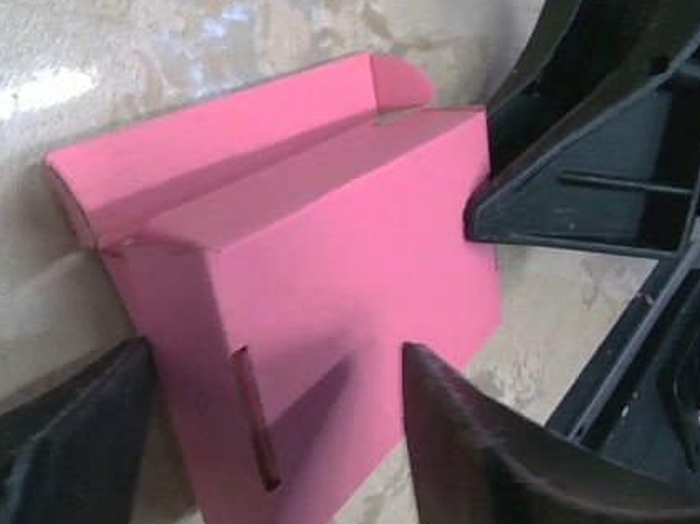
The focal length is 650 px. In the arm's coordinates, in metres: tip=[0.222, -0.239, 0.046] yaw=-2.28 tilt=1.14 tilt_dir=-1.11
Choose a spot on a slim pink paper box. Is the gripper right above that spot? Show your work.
Slim pink paper box: at (273, 227)
Where the gripper would land: (276, 356)
Gap right in the image ≈ -0.012 m
Gap up in the image ≈ 0.026 m
Image right, in the arm's axes = (cos(yaw), sin(yaw)) = (cos(-2.28), sin(-2.28)) = (-0.651, -0.759)
Image up, in the arm's axes = (-sin(yaw), cos(yaw)) = (0.759, -0.651)
Move = gap right * image right + gap up * image up = -0.012 * (-0.651, -0.759) + 0.026 * (0.759, -0.651) = (0.028, -0.008) m
New position = tip + move = (0.222, -0.239) + (0.028, -0.008) = (0.250, -0.247) m
Distance to move = sqrt(0.028^2 + (-0.008)^2) = 0.029 m
Lined up (within 0.02 m)? 0.029 >= 0.02, so no
